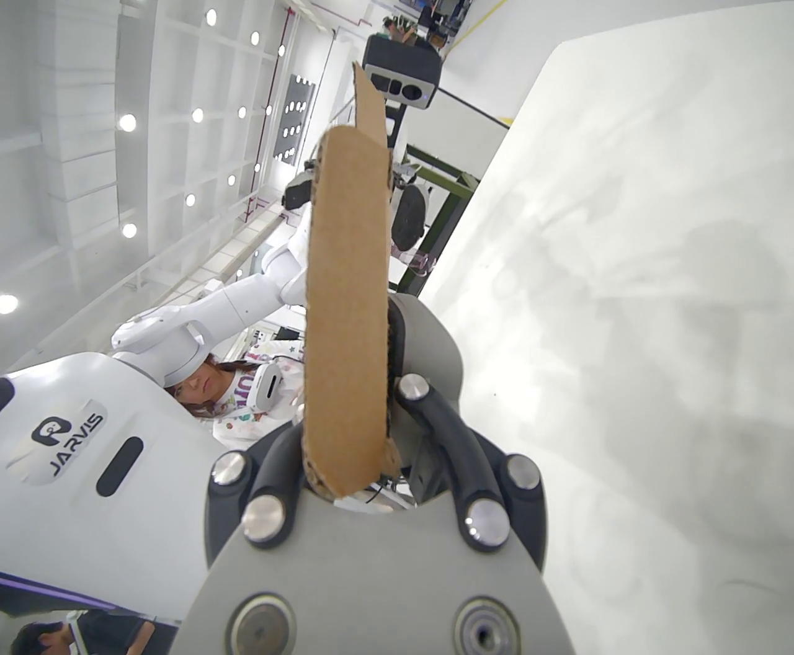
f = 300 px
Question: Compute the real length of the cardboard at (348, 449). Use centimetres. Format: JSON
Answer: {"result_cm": 9.5}

